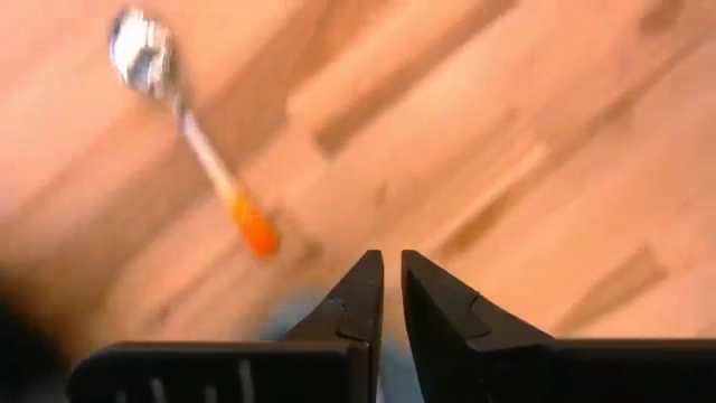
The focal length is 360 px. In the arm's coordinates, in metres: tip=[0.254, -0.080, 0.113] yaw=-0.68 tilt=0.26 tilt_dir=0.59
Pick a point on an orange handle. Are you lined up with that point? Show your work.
Orange handle: at (197, 146)
Where the gripper would land: (361, 215)
Gap right in the image ≈ -0.100 m
Gap up in the image ≈ 0.044 m
Image right, in the arm's axes = (cos(yaw), sin(yaw)) = (cos(-0.68), sin(-0.68)) = (0.778, -0.629)
Image up, in the arm's axes = (-sin(yaw), cos(yaw)) = (0.629, 0.778)
Move = gap right * image right + gap up * image up = -0.100 * (0.778, -0.629) + 0.044 * (0.629, 0.778) = (-0.050, 0.097) m
New position = tip + move = (0.254, -0.080) + (-0.050, 0.097) = (0.204, 0.017) m
Length of the move = sqrt((-0.050)^2 + 0.097^2) = 0.109 m
Lined up (within 0.02 m)? 0.109 >= 0.02, so no
